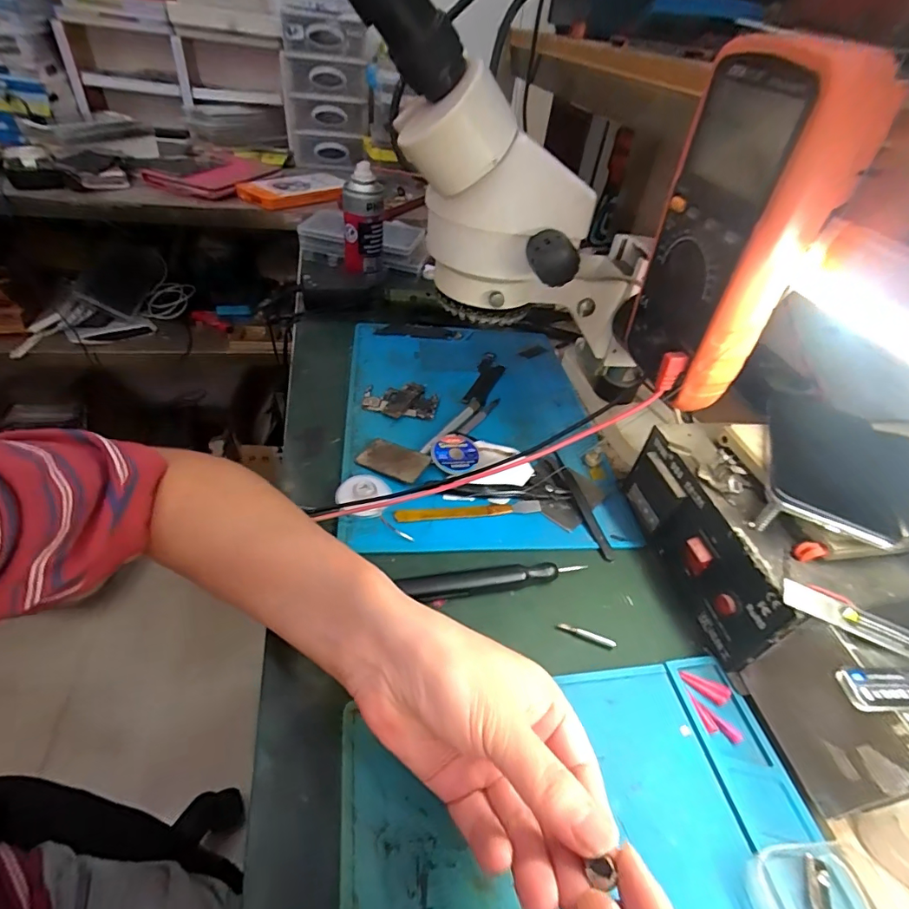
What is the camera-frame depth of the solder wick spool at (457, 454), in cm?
43.8
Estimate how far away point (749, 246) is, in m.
0.242
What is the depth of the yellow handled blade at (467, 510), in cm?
40.2
